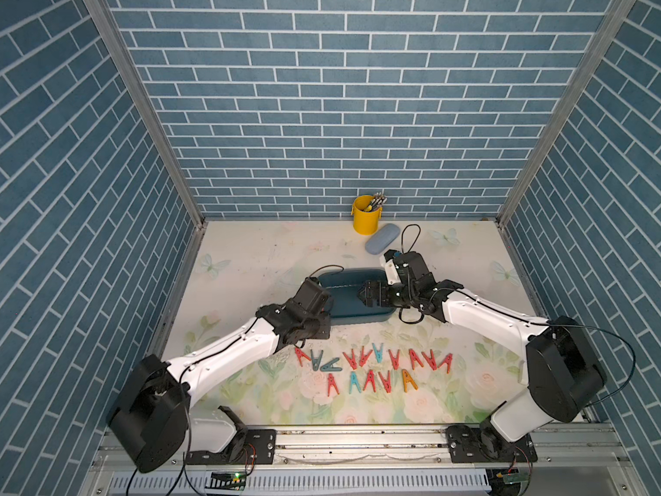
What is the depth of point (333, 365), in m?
0.872
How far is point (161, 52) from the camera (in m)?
0.820
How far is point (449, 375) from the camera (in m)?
0.864
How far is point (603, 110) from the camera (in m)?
0.806
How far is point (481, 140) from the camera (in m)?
1.012
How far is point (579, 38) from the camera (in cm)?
80.6
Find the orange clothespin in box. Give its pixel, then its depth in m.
(406, 375), 0.851 m
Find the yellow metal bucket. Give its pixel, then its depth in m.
(365, 223), 1.160 m
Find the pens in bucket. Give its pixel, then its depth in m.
(379, 199), 1.059 m
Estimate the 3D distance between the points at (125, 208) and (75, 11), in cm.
43.6
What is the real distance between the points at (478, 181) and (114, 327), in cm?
119.6
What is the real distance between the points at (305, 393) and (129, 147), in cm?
81.1
